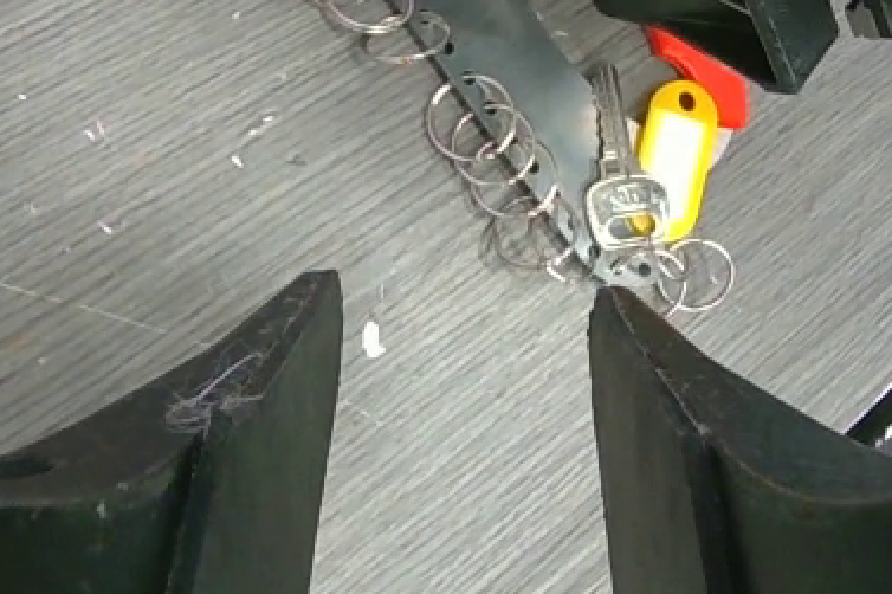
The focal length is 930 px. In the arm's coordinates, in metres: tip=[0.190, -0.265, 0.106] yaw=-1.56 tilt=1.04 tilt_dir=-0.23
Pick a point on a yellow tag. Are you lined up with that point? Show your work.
Yellow tag: pixel (677, 136)
Spot straight below the gripper: (323, 297)
Offset right in the image ≈ 0.101 m
Offset up in the image ≈ 0.049 m
Image right, in the arm's axes = (cos(yaw), sin(yaw)) = (cos(-1.56), sin(-1.56)) = (0.011, -1.000)
Image up, in the arm's axes = (-sin(yaw), cos(yaw)) = (1.000, 0.011)
Move = offset right × image right + offset up × image up = 0.101 × (0.011, -1.000) + 0.049 × (1.000, 0.011) = (0.050, -0.100) m
Goal = tip + move = (0.190, -0.265) + (0.050, -0.100) = (0.240, -0.365) m
Length of the move = √(0.050² + (-0.100)²) = 0.112 m
Lined up (within 0.02 m)? 0.112 ≥ 0.02, so no
